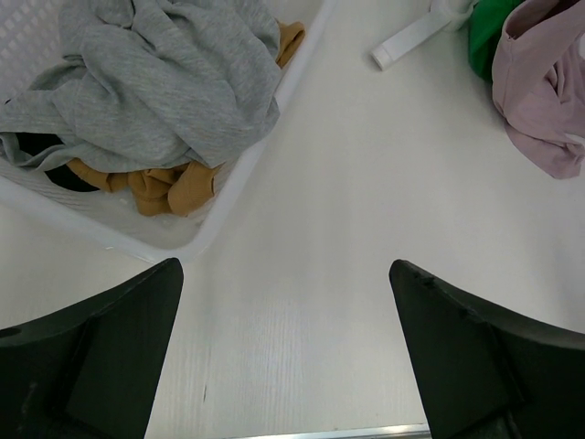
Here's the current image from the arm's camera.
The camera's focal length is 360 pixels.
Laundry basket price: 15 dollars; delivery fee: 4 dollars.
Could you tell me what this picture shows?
Two dark gripper fingers reach over a pale surface, with a white perforated basket of grey, mustard and black fabric at the top left, and pink and green fabric beside a white object at the top right.

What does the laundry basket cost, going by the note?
15 dollars

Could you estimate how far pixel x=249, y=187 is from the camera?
404 millimeters

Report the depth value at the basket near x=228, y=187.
288 millimeters

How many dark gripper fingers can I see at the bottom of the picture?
There are two dark gripper fingers.

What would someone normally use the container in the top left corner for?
It is a basket, normally used for holding or carrying things such as laundry.

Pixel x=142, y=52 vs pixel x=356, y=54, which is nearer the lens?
Pixel x=142, y=52

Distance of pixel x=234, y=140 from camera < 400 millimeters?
Yes

